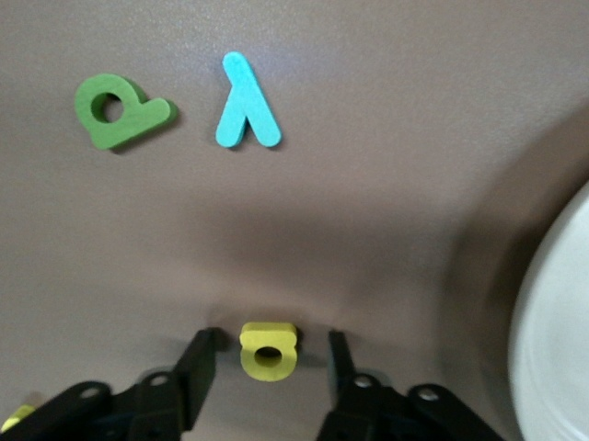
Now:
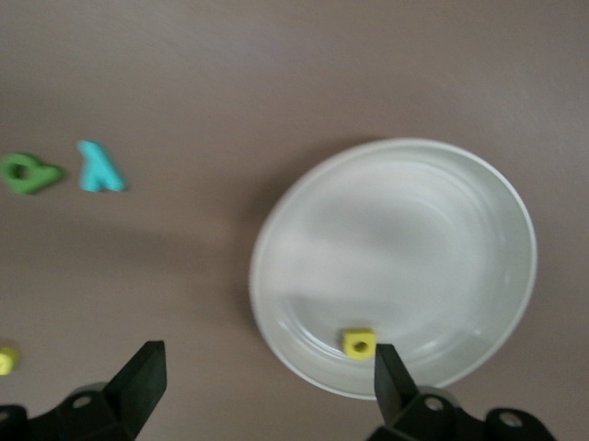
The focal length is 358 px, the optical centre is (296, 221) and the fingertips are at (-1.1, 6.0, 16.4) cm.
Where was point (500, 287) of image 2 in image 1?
out of view
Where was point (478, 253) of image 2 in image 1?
out of view
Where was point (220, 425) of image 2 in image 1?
out of view
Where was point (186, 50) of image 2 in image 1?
out of view
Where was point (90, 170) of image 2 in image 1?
[234, 107]
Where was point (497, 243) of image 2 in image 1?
out of view
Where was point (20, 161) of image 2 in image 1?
[114, 88]
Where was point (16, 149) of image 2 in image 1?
[103, 68]
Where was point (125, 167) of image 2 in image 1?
[280, 107]
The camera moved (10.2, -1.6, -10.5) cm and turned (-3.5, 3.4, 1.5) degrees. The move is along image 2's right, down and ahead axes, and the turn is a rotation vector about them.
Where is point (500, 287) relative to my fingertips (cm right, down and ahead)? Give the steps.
In image 1: out of view, so can't triangulate
Estimated depth ≈ 26.4 cm
Right of the camera ≈ 15.2 cm
Down from the camera ≈ 4.9 cm
From the fingertips = (right, down, depth) − fingertips = (15.2, 4.9, 26.4) − (-1.1, 6.0, 16.4) = (16.3, -1.1, 10.0) cm
Between the fingers? no
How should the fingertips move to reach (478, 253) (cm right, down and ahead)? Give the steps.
In image 1: out of view, so can't triangulate
Estimated depth ≈ 26.3 cm
Right of the camera = (x − centre x) × depth ÷ focal length = (478 − 296) × 26.3 ÷ 358 = 13.4 cm
Down from the camera = (y − centre y) × depth ÷ focal length = (253 − 221) × 26.3 ÷ 358 = 2.4 cm
From the fingertips = (right, down, depth) − fingertips = (13.4, 2.4, 26.3) − (-1.1, 6.0, 16.4) = (14.5, -3.6, 9.9) cm
Between the fingers? no
